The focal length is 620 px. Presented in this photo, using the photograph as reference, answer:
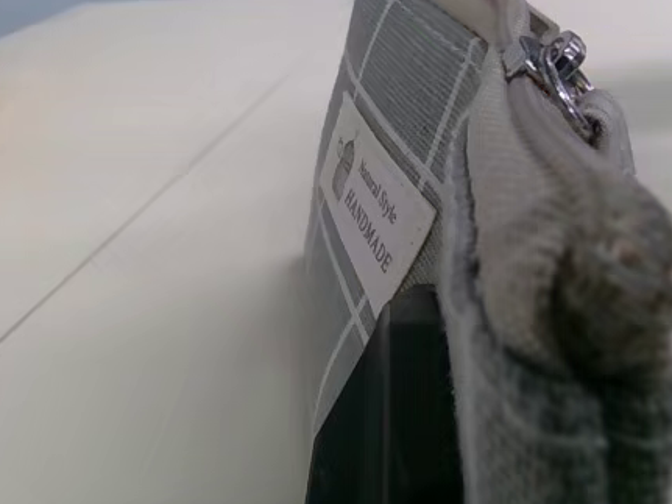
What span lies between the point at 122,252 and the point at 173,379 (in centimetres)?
9.8

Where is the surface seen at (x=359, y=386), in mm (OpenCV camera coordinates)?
(3, 16, 72)

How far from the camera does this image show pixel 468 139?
3.34 inches

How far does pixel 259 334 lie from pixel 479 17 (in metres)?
0.14

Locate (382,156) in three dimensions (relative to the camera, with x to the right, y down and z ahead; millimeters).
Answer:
(10, -20, 133)

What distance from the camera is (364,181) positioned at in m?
0.14

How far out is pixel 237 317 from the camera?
231mm

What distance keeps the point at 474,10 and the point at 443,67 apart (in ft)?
0.04

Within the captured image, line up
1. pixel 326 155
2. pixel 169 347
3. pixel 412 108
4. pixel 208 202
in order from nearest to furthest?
1. pixel 412 108
2. pixel 326 155
3. pixel 169 347
4. pixel 208 202

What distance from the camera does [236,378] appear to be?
20.5 centimetres

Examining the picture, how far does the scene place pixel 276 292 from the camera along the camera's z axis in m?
0.24

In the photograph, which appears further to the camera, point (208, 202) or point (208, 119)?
point (208, 119)

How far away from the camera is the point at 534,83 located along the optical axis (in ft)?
0.29

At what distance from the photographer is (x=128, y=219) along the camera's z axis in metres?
0.31

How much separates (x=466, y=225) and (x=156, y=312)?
0.641ft

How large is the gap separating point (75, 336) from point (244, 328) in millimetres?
69

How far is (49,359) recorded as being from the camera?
235 millimetres

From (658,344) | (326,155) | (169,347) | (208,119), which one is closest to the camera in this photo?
(658,344)

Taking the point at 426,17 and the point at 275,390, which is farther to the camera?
the point at 275,390

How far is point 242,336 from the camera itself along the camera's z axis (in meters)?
0.22

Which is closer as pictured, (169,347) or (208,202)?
(169,347)

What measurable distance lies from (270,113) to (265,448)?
264 mm

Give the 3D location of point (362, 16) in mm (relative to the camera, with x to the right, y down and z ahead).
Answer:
(7, -62, 162)
